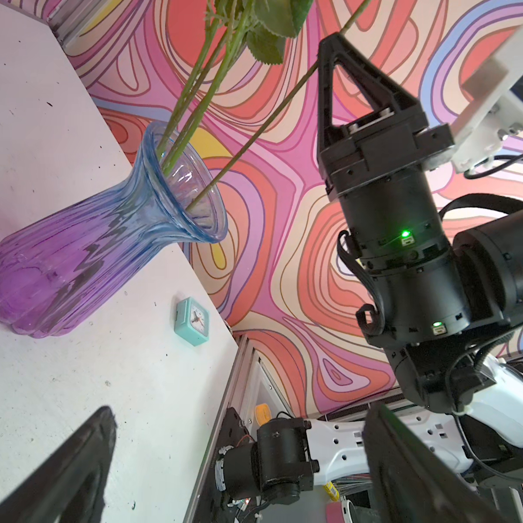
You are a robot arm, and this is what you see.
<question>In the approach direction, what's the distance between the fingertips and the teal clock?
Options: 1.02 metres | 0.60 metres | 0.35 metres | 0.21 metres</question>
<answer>0.35 metres</answer>
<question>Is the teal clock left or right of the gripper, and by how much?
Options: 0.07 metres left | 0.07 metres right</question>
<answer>0.07 metres left</answer>
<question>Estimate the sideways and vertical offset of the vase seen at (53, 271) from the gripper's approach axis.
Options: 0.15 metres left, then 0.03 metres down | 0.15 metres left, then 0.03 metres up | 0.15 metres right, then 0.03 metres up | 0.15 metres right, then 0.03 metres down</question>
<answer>0.15 metres left, then 0.03 metres down</answer>
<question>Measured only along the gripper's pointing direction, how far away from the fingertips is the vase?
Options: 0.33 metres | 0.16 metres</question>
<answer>0.16 metres</answer>
